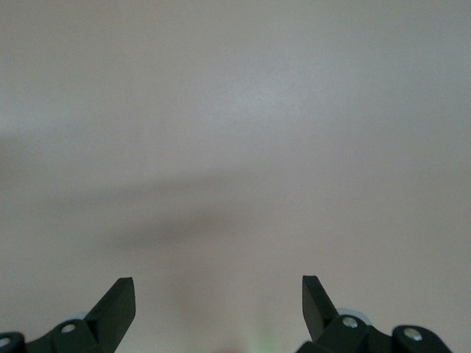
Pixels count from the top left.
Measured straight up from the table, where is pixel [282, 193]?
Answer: Its height is 0.000 m.
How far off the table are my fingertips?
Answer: The tips are 0.461 m up.
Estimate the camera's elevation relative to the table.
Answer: It's 0.613 m up.
